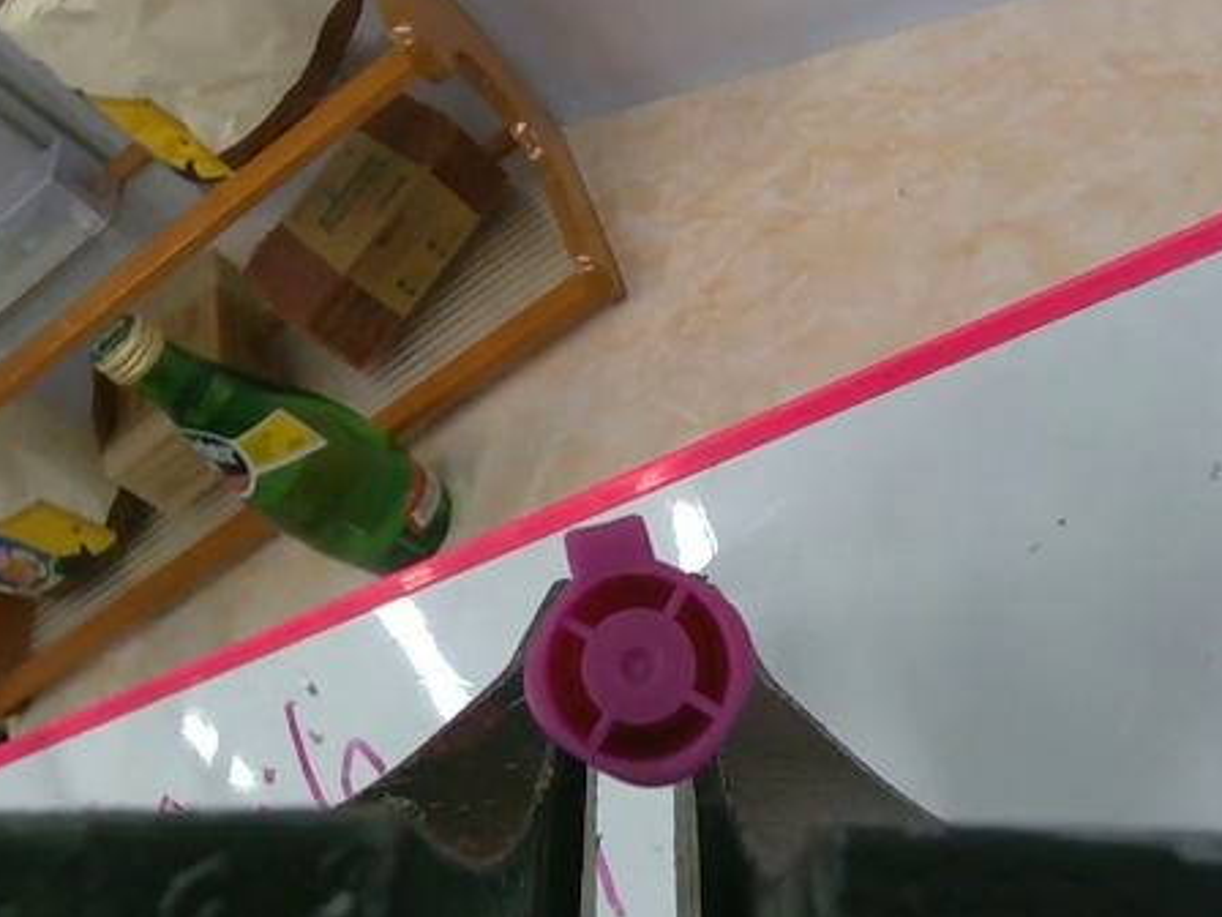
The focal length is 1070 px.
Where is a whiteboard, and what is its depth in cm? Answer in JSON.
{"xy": [1176, 547], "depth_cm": 18.8}
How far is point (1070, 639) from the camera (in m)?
0.20
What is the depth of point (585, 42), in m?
0.66
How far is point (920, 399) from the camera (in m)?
0.20
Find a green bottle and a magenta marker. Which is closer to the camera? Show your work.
Green bottle: at (304, 457), depth: about 48.5 cm
Magenta marker: at (642, 656), depth: about 8.7 cm
Depths: 8.7 < 48.5
Answer: magenta marker
